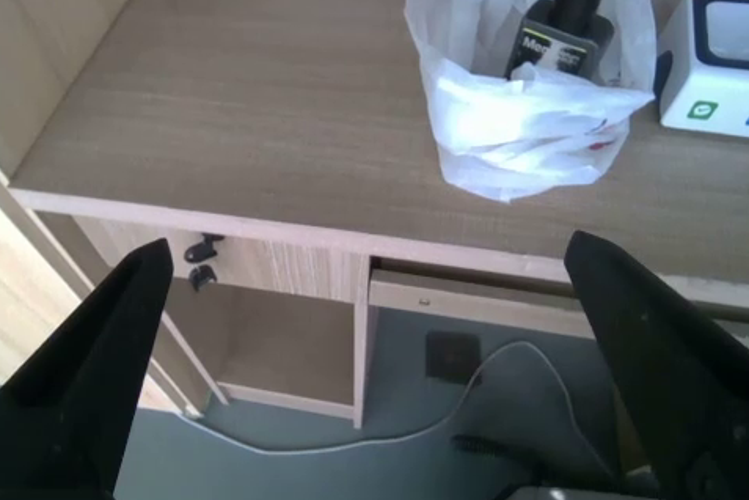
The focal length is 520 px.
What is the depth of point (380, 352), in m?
1.019
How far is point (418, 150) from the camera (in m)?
0.425
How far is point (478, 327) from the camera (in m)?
1.037
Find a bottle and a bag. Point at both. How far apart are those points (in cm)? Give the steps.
Bottle: at (564, 35), depth ≈ 34.9 cm
Bag: at (533, 129), depth ≈ 35.4 cm
Difference across the image ≈ 6.6 cm
Depth difference = 35.4 - 34.9 = 0.5 cm
Total distance = √(difference across the image² + depth difference²) = √(6.6² + 0.5²) = 6.6 cm
